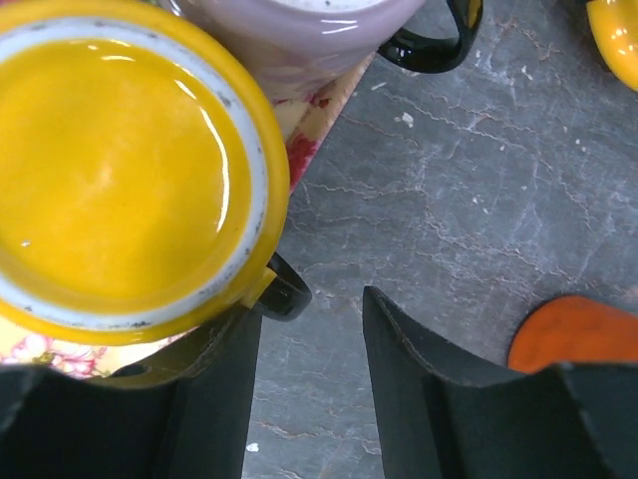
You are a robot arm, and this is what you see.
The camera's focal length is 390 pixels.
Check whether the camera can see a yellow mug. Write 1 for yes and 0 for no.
1

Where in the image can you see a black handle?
(284, 290)

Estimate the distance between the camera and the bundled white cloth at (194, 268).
I don't see any bundled white cloth in this image.

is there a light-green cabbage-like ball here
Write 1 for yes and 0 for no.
0

